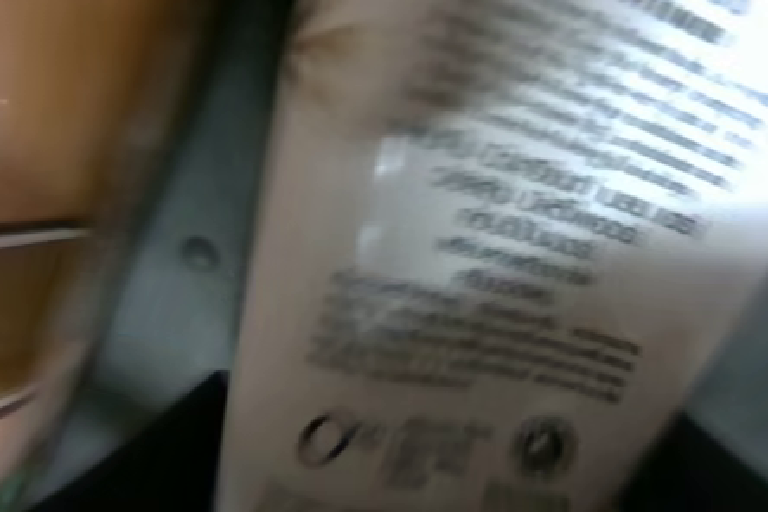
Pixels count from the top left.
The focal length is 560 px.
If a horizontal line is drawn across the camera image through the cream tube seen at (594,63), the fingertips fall below it.
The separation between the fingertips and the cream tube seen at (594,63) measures 7 cm.
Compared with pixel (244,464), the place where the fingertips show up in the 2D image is higher.
